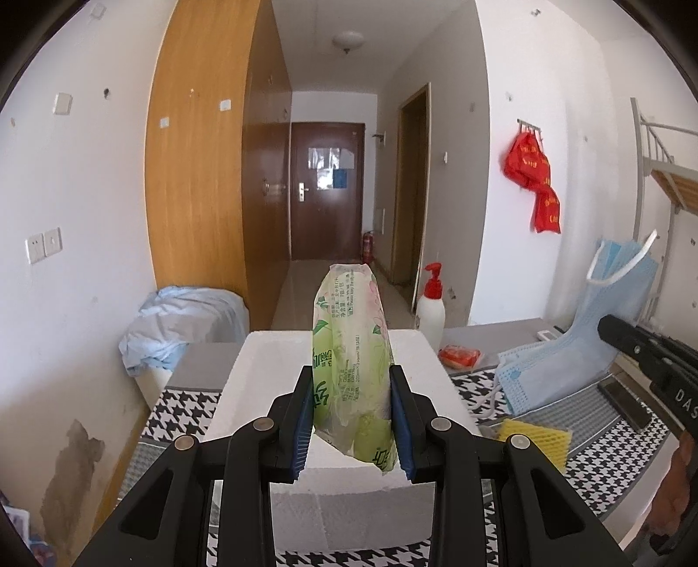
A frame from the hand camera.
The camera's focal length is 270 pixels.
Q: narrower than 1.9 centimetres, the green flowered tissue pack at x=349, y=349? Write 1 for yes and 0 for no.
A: 0
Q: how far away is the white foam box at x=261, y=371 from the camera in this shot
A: 22.3 centimetres
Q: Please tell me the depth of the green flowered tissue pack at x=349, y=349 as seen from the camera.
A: 10.3 centimetres
